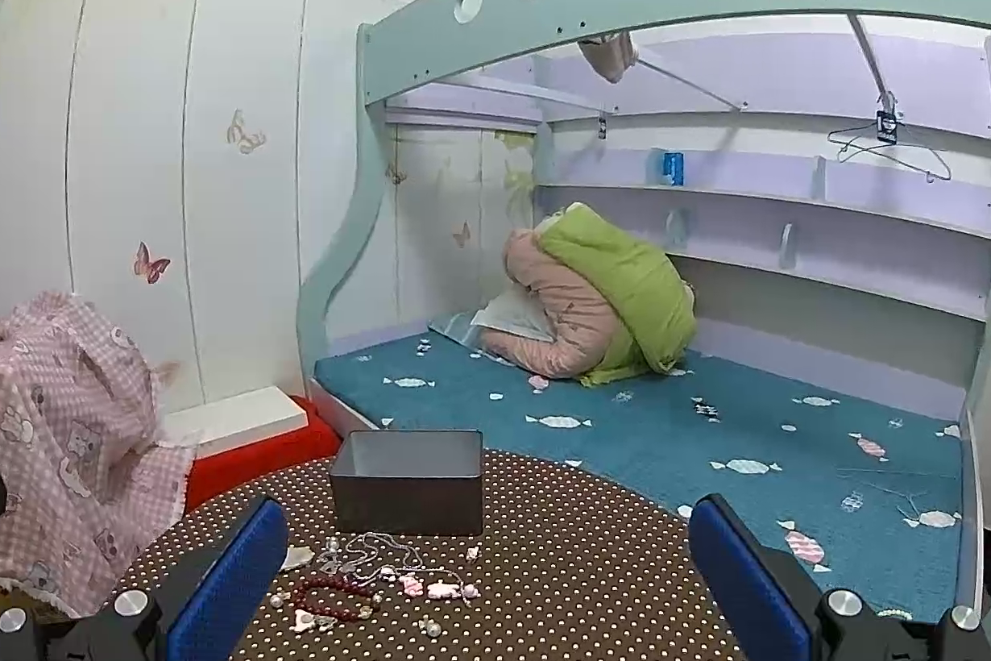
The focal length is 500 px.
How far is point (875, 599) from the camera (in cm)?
57.2
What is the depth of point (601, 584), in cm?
38.8
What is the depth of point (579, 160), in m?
2.04
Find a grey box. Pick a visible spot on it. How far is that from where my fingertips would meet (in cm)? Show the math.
Where the fingertips would meet: at (492, 496), depth ≈ 12.9 cm
Grey box: at (392, 480), depth ≈ 43.7 cm
Forward = object depth - fingertip depth = 43.7 - 12.9 = 30.8 cm
Right of the fingertips ≈ -8.8 cm
Down from the fingertips ≈ 7.3 cm
Total distance = sqrt(forward^2 + right^2 + down^2) = sqrt(30.8^2 + (-8.8)^2 + 7.3^2) = 32.9 cm
